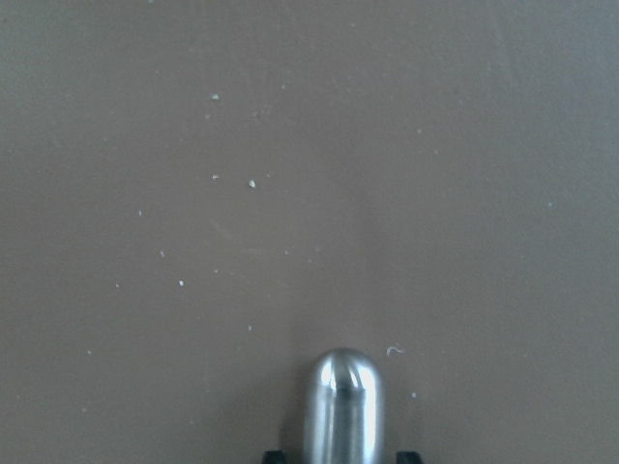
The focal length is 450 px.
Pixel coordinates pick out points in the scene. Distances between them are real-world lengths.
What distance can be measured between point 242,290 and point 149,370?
1.63 inches

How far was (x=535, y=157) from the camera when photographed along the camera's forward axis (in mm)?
152

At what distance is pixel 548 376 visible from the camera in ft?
0.504

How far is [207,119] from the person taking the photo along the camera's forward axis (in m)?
0.150

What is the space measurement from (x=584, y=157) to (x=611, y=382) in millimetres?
78

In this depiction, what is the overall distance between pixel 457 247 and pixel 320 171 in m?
0.053

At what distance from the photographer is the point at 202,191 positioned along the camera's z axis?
0.151 metres

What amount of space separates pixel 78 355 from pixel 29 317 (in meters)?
0.021

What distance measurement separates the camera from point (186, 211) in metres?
0.151

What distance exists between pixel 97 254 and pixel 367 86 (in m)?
0.107

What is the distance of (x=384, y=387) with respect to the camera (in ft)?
0.501

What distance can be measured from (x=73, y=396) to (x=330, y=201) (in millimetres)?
109

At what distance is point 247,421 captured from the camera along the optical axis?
0.152 m

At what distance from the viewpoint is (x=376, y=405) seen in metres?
0.151

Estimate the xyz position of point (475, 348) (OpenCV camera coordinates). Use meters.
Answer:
(0.056, 0.039, 0.153)

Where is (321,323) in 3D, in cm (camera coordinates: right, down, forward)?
(0.4, 3.0, 15.2)

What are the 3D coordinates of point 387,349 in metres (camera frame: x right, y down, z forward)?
(0.026, 0.039, 0.152)

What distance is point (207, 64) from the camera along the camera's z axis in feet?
0.492
